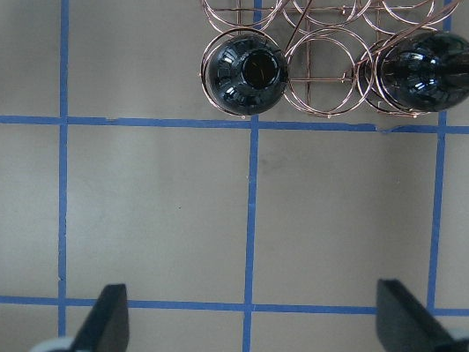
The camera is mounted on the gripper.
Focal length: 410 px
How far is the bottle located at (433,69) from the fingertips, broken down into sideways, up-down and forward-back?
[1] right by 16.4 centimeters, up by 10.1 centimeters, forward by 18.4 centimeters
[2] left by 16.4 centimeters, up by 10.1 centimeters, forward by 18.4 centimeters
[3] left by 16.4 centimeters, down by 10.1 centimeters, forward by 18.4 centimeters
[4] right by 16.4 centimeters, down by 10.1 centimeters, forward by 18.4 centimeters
1
